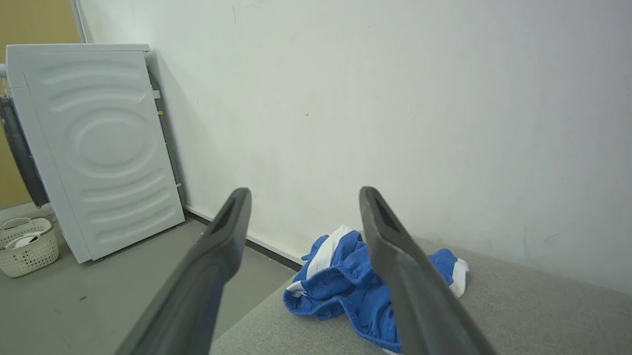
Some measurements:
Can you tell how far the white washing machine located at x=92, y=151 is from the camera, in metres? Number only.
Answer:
0.975
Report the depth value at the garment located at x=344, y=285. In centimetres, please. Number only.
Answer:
34.3
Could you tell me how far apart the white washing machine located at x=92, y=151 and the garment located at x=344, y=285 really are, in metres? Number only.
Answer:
1.068
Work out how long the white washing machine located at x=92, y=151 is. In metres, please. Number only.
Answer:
0.777
